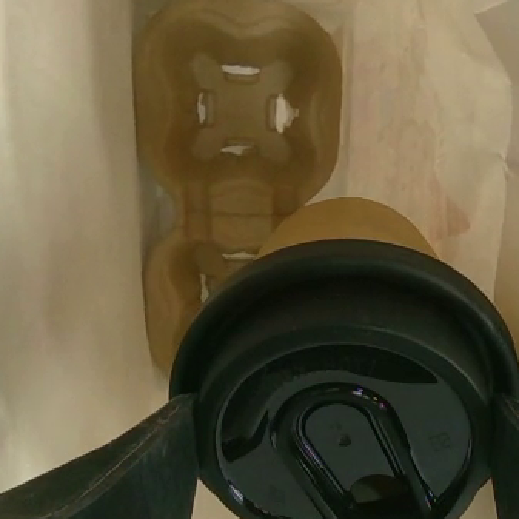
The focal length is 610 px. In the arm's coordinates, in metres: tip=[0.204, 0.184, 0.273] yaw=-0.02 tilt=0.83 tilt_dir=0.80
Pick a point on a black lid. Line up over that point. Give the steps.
Black lid: pixel (345, 365)
Where the gripper would land: (346, 404)
Offset right in the picture: about -0.007 m
Offset up in the picture: about 0.016 m
Picture right, in the arm's axes = (cos(yaw), sin(yaw)) = (cos(-0.02), sin(-0.02)) = (1.000, -0.020)
Picture up, in the arm's axes = (-sin(yaw), cos(yaw)) = (0.020, 1.000)
Move = offset right * picture right + offset up * picture up = -0.007 * (1.000, -0.020) + 0.016 * (0.020, 1.000) = (-0.007, 0.016) m
Target = tip + move = (0.204, 0.184) + (-0.007, 0.016) = (0.197, 0.200) m
Distance to move = sqrt((-0.007)^2 + 0.016^2) = 0.017 m
Lined up before moving (within 0.02 m)? 0.017 < 0.02, so yes
